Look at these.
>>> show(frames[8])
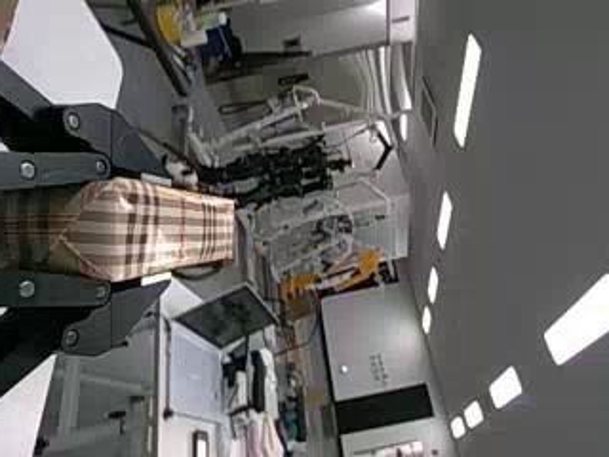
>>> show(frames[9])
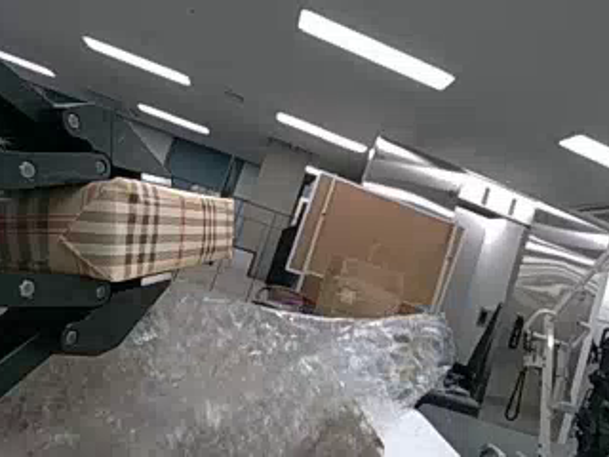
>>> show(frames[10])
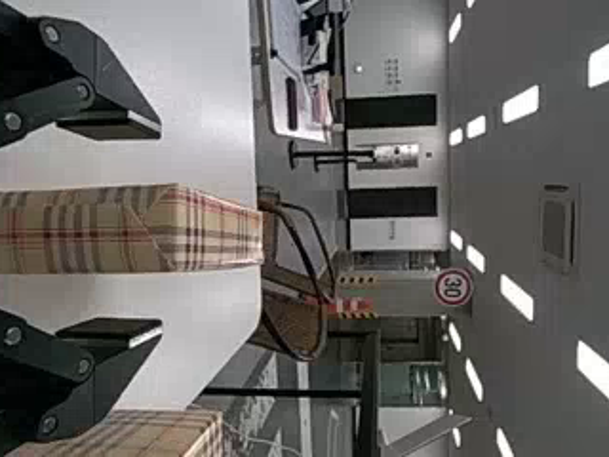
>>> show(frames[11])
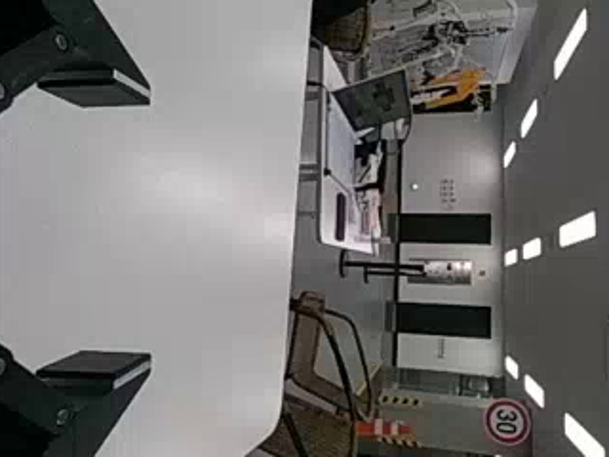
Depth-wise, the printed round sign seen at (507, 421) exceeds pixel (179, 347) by 373 centimetres.
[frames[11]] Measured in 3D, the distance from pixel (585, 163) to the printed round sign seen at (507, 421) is 304 centimetres.
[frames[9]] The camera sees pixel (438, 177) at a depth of 455 centimetres.
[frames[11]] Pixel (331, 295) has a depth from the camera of 478 centimetres.
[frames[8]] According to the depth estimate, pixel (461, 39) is 397 centimetres from the camera.
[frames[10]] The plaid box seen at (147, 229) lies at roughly 14 centimetres from the camera.
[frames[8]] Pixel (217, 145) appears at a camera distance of 381 centimetres.
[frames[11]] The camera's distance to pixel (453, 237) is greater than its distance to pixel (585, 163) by 484 centimetres.
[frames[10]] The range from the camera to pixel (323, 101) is 168 centimetres.
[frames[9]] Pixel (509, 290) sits 432 centimetres from the camera.
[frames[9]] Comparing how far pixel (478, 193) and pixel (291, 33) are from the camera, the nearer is pixel (291, 33).
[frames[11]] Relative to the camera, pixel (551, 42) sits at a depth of 591 centimetres.
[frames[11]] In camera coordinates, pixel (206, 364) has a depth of 43 centimetres.
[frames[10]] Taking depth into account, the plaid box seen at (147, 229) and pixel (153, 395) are 25 centimetres apart.
